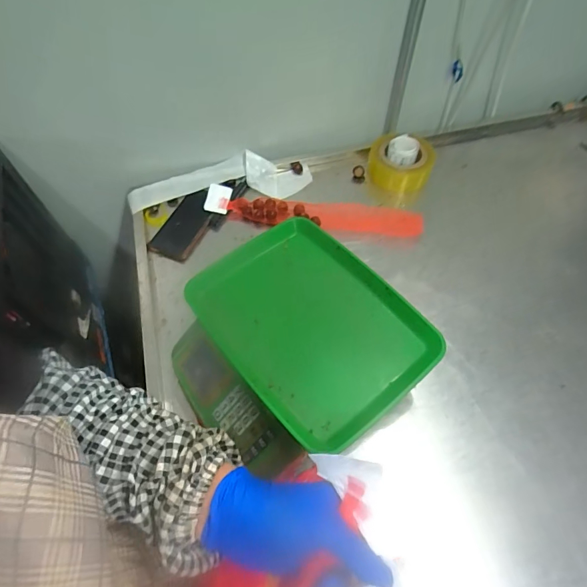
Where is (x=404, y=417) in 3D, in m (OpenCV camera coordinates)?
(0.155, 0.173, 0.550)

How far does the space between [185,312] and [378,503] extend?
1.329ft

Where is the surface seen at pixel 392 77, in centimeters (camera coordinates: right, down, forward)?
(19.7, -43.1, 78.5)

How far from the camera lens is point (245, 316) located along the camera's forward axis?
1.711 feet

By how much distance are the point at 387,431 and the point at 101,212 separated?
760mm

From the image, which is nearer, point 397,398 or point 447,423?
point 397,398

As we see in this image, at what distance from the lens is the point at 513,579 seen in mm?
453

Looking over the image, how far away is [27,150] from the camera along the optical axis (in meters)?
0.704

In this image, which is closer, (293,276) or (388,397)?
(388,397)

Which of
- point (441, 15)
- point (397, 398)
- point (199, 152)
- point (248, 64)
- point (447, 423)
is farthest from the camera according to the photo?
point (199, 152)

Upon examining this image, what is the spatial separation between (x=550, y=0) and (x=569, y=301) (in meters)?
0.519

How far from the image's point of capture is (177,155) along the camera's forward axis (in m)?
0.817

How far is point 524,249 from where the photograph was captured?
2.338 feet

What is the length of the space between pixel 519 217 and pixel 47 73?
2.733ft

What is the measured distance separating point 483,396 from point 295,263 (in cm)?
33.3

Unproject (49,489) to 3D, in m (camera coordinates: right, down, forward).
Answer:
(-0.131, 0.105, 0.212)

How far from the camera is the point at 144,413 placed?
1.128 ft

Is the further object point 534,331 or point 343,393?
point 534,331

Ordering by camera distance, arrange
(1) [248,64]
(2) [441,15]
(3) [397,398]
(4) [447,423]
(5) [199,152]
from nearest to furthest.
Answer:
(3) [397,398]
(4) [447,423]
(1) [248,64]
(2) [441,15]
(5) [199,152]

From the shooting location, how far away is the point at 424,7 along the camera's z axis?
67.2 cm

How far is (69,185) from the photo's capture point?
81.4 cm

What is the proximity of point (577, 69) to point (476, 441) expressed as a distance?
793mm

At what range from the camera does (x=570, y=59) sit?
0.786 metres
